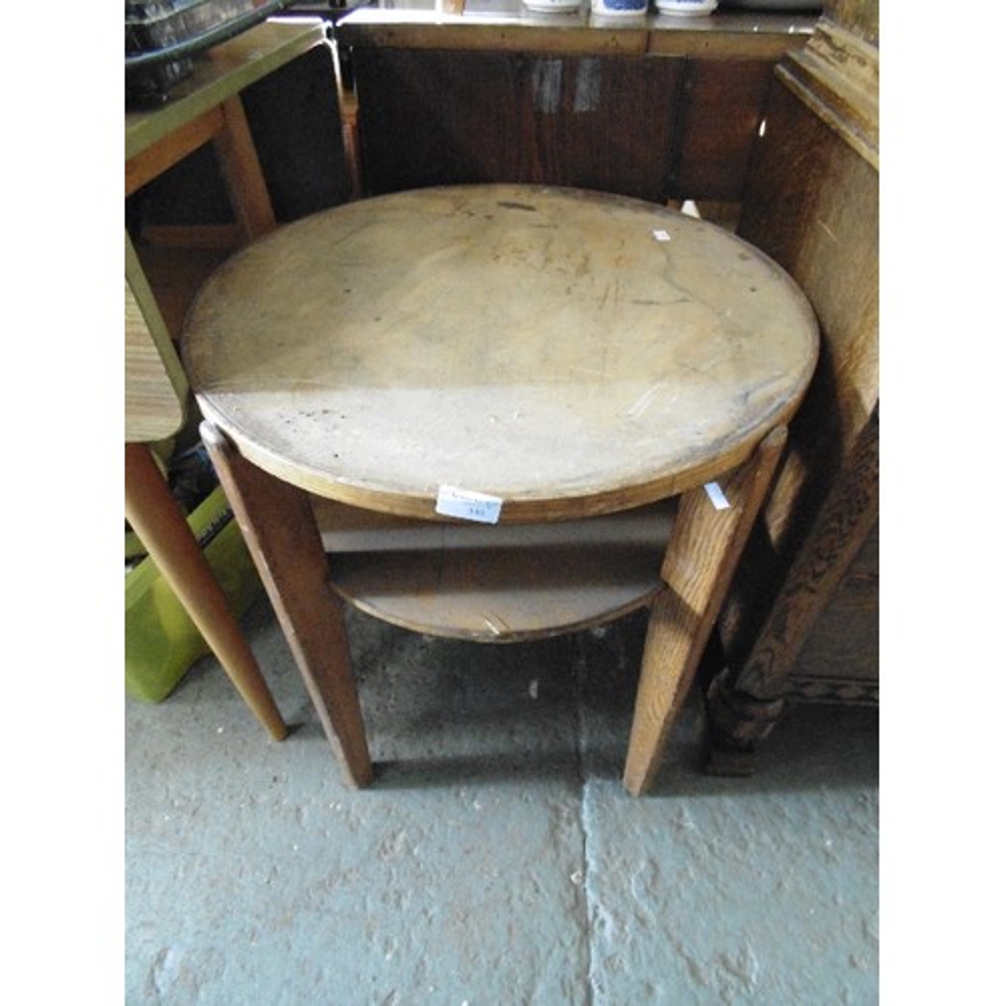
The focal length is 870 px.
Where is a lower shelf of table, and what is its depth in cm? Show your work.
Position in the image: (497, 570)
Edge pixels: (332, 570), (658, 570)
Apparent size = 658 - 332 = 326 px
True size: about 35.4 cm
Distance from the camera = focal length * true size / apparent size = 870 * 35.4 / 326 = 94.5 cm
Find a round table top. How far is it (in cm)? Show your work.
Position in the image: (497, 349)
Edge pixels: (184, 349), (811, 349)
Apparent size = 811 - 184 = 627 px
True size: about 59.1 cm
Distance from the camera = focal length * true size / apparent size = 870 * 59.1 / 627 = 82.0 cm
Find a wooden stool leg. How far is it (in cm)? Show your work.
Position in the image: (693, 604)
Edge pixels: (628, 789), (781, 427)
Apparent size = sqrt((781 - 628)^2 + (789 - 427)^2) = 393 px
True size: about 40.2 cm
Distance from the camera = focal length * true size / apparent size = 870 * 40.2 / 393 = 89.0 cm
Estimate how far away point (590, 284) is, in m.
0.91
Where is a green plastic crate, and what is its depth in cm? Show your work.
Position in the image: (165, 612)
Edge pixels: (129, 695), (232, 516)
Apparent size = sqrt((232 - 129)^2 + (695 - 516)^2) = 207 px
True size: about 29.9 cm
Distance from the camera = focal length * true size / apparent size = 870 * 29.9 / 207 = 125.7 cm
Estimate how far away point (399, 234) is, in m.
1.00
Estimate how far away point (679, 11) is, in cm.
111.3
